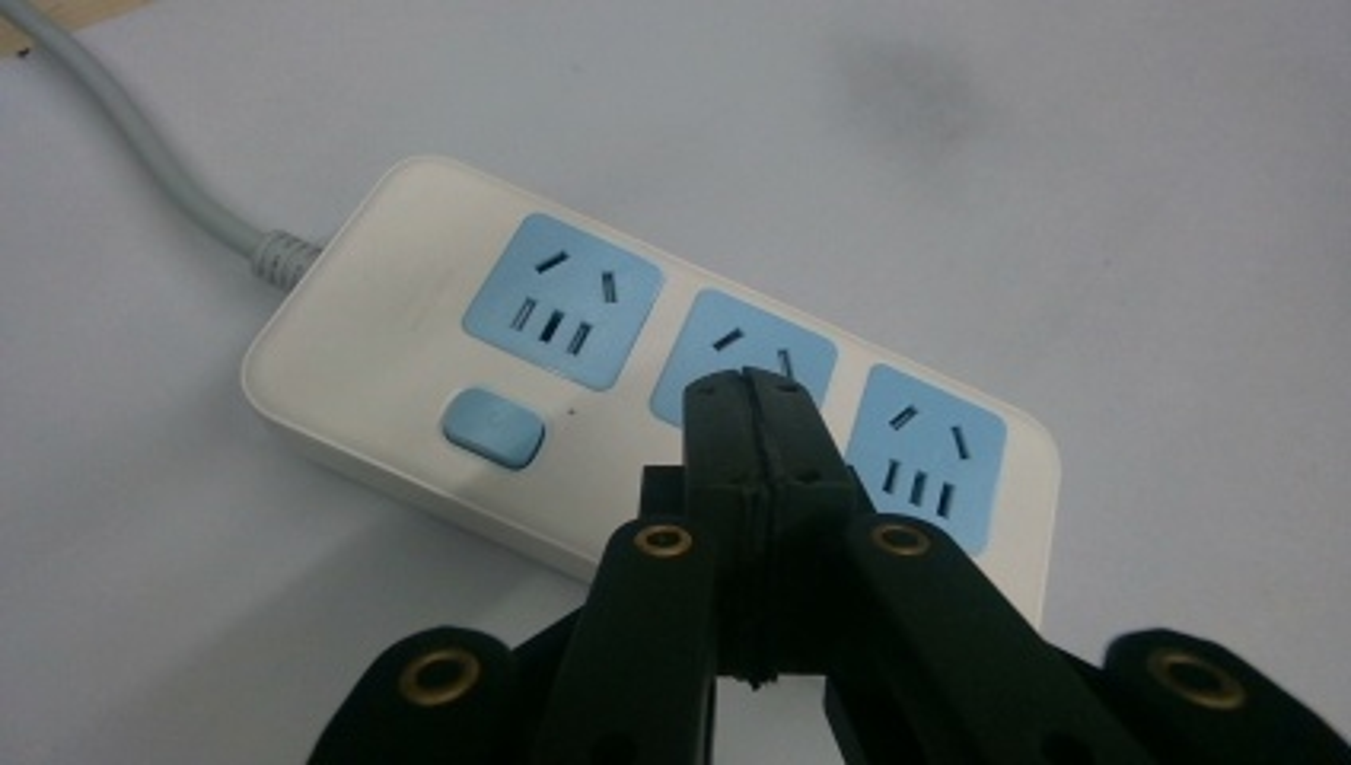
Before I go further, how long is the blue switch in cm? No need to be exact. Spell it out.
Two centimetres.
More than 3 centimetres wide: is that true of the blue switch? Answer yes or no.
No.
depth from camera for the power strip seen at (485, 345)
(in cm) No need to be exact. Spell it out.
Fourteen centimetres.
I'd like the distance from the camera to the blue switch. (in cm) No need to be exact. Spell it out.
Thirteen centimetres.
